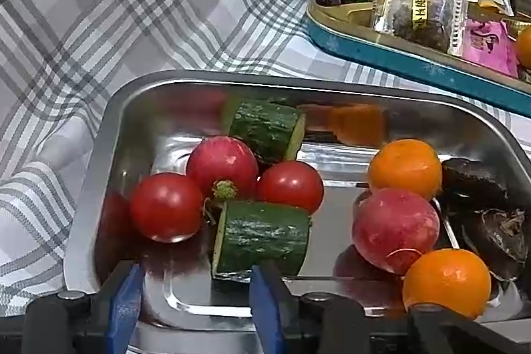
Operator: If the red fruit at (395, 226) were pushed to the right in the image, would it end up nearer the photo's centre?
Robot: no
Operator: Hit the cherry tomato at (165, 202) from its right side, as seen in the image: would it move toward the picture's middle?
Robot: no
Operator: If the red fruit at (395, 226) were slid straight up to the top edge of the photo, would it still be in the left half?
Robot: no
